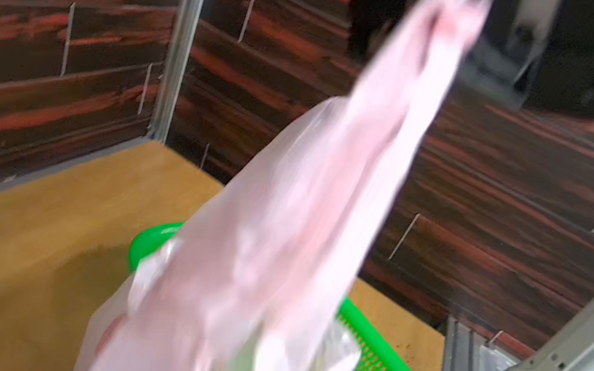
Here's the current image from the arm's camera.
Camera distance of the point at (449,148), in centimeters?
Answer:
around 73.0 cm
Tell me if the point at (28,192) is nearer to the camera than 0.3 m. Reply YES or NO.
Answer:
NO
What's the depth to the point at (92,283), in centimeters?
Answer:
around 53.1 cm
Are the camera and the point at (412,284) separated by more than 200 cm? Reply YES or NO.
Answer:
NO
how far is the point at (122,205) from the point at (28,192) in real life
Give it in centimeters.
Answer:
around 14.7 cm
